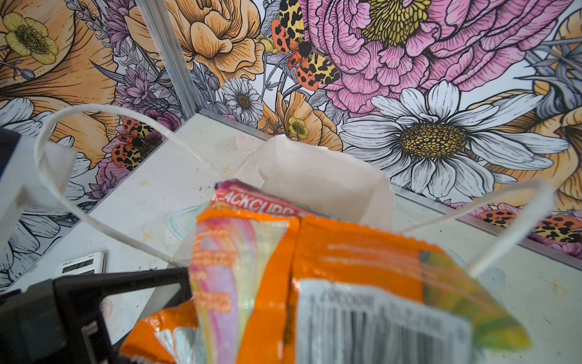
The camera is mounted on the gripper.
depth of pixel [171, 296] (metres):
0.150
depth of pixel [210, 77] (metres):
0.552
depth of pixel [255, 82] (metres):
0.491
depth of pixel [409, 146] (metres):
0.421
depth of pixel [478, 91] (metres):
0.306
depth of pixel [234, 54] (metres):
0.461
